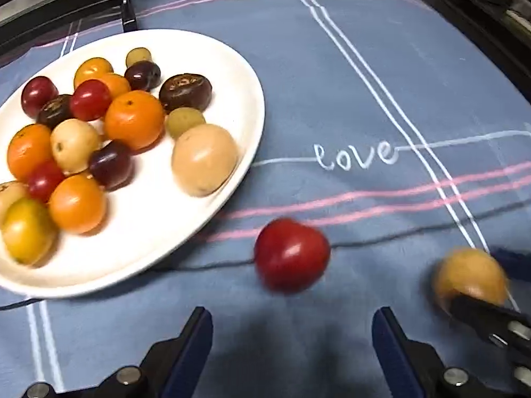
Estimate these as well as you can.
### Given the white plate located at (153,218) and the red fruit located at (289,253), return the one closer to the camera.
the red fruit

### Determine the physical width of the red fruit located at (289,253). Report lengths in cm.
3.9 centimeters

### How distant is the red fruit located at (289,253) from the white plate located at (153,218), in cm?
9.3 centimeters

